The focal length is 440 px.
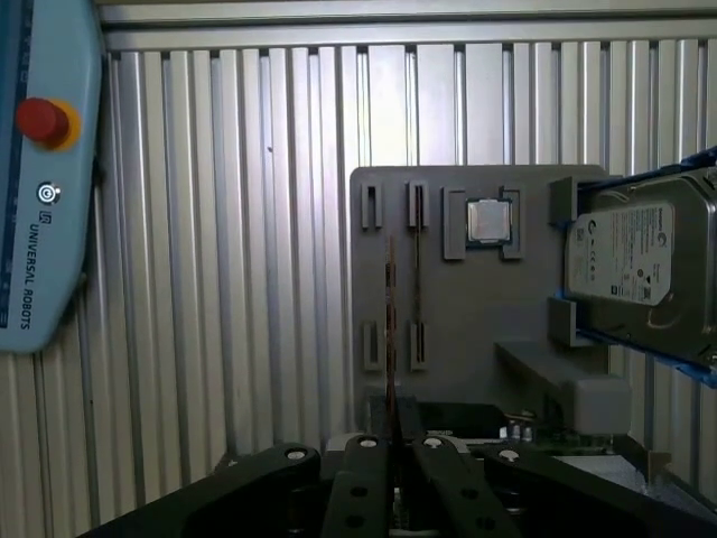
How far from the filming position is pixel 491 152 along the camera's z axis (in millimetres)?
357

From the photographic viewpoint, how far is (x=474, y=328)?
35.9cm

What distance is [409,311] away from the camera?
0.358m

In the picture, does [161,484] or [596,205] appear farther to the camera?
[161,484]

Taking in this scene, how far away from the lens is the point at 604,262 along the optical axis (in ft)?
0.978

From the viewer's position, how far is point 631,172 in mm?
359

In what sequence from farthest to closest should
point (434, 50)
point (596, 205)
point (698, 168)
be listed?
point (434, 50) > point (596, 205) > point (698, 168)

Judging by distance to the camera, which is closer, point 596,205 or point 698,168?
point 698,168

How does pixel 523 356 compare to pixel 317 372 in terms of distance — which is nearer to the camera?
pixel 523 356

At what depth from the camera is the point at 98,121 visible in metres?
0.356

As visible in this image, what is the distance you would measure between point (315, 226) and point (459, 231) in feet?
0.378

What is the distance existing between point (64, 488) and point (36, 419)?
63mm

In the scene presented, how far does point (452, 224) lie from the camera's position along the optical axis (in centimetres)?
34.5

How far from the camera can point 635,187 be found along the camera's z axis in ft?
0.878

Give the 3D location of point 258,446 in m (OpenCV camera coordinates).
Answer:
(-0.085, 0.145, 0.370)

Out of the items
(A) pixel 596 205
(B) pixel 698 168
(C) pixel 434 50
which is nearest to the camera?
(B) pixel 698 168

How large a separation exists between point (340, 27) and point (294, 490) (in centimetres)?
35.3

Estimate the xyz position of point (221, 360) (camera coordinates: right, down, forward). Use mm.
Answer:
(-114, 72, 366)

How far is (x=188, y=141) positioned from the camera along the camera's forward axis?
1.171 feet

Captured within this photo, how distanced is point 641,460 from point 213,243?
330mm

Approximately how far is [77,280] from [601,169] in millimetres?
420

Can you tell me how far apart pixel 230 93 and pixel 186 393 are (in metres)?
0.250

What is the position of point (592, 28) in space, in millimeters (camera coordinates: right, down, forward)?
(188, -197, 352)
